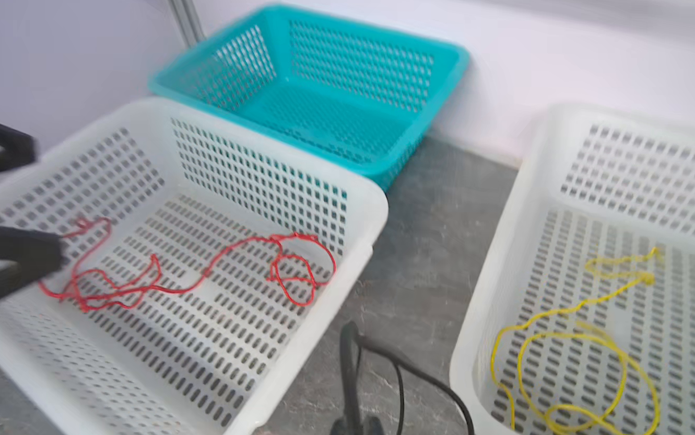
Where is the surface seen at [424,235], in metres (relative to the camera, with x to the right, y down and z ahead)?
(0.092, 0.021, 0.415)

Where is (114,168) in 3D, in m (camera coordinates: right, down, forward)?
(-0.274, -0.053, 0.421)

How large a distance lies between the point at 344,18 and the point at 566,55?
0.30 m

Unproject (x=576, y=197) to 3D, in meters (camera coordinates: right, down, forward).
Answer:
(0.271, -0.021, 0.413)

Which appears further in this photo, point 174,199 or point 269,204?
point 174,199

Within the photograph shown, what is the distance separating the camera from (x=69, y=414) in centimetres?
21.4

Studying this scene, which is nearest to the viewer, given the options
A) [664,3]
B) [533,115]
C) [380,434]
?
[380,434]

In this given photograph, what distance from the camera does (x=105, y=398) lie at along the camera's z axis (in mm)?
257

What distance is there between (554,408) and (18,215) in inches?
20.89

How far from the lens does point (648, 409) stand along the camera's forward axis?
0.932ft

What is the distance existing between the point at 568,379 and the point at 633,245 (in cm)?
17.9

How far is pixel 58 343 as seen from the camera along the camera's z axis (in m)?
0.30

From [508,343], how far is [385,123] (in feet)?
1.14

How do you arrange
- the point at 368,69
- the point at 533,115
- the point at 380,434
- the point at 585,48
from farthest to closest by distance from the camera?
the point at 368,69 → the point at 533,115 → the point at 585,48 → the point at 380,434

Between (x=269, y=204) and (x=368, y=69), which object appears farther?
(x=368, y=69)

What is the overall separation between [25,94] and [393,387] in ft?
2.19

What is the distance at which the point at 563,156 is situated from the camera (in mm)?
400

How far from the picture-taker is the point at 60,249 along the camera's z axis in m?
0.15

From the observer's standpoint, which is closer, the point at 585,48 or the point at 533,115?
the point at 585,48

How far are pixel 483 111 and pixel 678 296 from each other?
0.30m

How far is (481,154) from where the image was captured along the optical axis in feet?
1.63

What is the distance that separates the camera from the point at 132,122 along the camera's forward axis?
1.399ft

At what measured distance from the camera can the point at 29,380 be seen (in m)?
0.23
